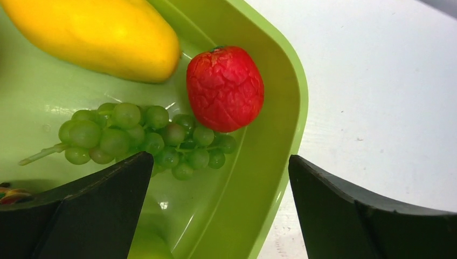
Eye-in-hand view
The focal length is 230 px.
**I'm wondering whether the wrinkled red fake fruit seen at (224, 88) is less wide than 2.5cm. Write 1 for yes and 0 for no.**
0

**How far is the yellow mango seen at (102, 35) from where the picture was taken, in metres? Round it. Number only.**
0.15

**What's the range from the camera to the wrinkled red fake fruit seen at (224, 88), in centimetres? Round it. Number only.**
16

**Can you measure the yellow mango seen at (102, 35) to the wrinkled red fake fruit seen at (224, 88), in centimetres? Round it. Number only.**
9

